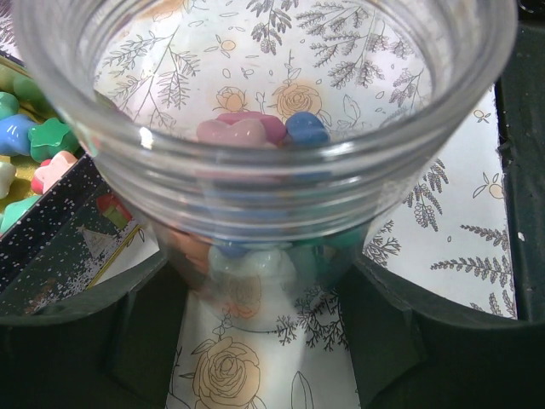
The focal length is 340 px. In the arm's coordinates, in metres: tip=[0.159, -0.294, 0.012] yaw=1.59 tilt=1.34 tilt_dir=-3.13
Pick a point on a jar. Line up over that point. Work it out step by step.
Jar: pixel (388, 91)
Where the gripper would land: (262, 247)
Error right in the image ≈ 0.075 m
Error up in the image ≈ 0.100 m
Image right, in the arm's axes = (cos(yaw), sin(yaw)) = (cos(1.59), sin(1.59)) = (-0.019, 1.000)
Image up, in the arm's axes = (-sin(yaw), cos(yaw)) = (-1.000, -0.019)
Move = error right * image right + error up * image up = 0.075 * (-0.019, 1.000) + 0.100 * (-1.000, -0.019) = (-0.101, 0.073) m
New position = tip + move = (0.159, -0.294) + (-0.101, 0.073) = (0.058, -0.221) m
Distance to move = sqrt((-0.101)^2 + 0.073^2) = 0.125 m
Lined up to begin with (within 0.02 m)? 0.125 >= 0.02, so no
